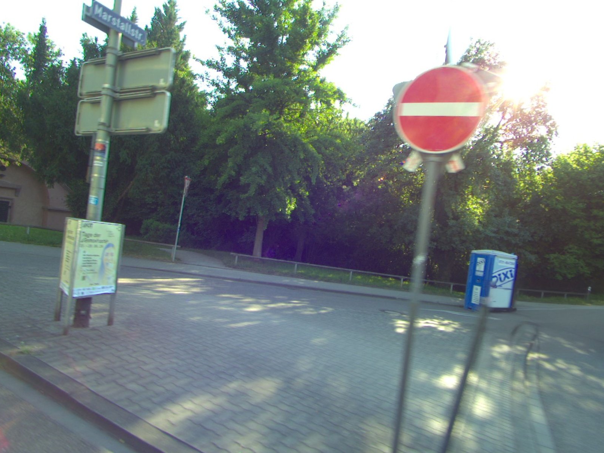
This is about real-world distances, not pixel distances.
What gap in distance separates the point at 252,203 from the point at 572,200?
15282 mm

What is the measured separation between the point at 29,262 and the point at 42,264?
407mm

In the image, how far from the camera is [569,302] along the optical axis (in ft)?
41.8

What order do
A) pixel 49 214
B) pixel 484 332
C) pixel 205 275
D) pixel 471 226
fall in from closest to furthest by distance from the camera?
pixel 484 332
pixel 205 275
pixel 471 226
pixel 49 214

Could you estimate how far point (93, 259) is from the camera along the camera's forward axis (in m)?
4.36

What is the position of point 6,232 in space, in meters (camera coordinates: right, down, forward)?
(-11.46, 0.22, 14.23)

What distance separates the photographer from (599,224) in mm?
17860

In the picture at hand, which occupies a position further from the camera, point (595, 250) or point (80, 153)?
point (595, 250)

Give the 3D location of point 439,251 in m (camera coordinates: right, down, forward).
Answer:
(7.81, 1.36, 21.36)

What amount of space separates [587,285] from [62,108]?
26678 millimetres

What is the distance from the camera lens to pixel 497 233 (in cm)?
1865

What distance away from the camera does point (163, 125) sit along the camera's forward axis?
415cm

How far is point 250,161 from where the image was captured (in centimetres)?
1470

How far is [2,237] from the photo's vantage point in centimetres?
1306

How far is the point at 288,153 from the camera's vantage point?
1553cm

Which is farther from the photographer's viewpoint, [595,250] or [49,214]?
[49,214]

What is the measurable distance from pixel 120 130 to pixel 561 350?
9910mm

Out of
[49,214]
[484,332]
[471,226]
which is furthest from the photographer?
[49,214]

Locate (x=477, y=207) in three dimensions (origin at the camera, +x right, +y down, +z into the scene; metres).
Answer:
(8.36, -0.85, 17.98)

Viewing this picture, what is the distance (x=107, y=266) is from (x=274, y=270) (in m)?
11.1

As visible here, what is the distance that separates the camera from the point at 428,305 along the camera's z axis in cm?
1407

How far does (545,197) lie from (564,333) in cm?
892

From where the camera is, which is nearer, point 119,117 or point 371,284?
point 119,117
